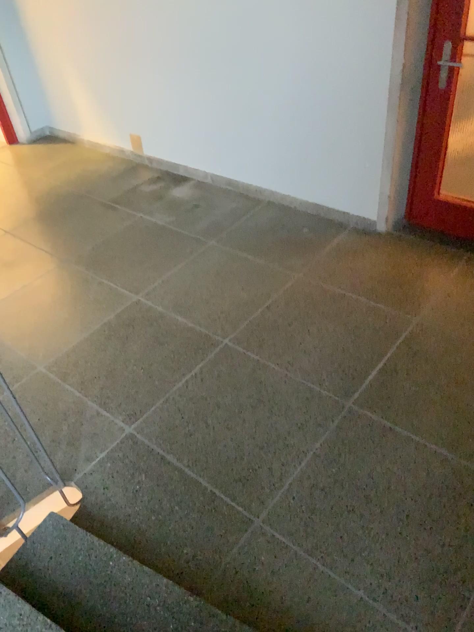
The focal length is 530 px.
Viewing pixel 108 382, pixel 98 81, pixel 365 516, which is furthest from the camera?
pixel 98 81

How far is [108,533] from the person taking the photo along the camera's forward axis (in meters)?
2.00

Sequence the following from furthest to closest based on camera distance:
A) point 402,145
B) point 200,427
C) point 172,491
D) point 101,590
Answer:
1. point 402,145
2. point 200,427
3. point 172,491
4. point 101,590

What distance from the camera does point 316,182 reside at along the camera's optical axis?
137 inches

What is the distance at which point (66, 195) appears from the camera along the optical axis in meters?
4.22

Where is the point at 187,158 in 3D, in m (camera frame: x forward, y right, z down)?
(4.16, -0.38, -1.20)

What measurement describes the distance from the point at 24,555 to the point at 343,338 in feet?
5.53

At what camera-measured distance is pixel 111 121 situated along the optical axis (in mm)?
4512

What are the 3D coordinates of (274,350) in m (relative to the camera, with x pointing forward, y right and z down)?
(2.65, 0.19, 0.21)

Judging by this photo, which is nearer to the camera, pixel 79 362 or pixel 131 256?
pixel 79 362

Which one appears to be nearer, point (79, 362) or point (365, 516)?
point (365, 516)

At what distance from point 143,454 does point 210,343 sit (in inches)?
27.9

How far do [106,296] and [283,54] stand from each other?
1.77 metres

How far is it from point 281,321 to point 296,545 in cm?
122

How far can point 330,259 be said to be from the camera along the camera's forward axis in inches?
126

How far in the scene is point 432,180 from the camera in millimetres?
3096

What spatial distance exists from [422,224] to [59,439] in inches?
95.5

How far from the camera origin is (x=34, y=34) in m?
4.59

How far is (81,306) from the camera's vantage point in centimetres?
309

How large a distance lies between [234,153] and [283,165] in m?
0.44

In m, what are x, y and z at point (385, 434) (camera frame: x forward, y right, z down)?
(2.20, 0.63, 0.52)

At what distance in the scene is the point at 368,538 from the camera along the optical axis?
6.17ft

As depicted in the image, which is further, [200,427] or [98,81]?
[98,81]
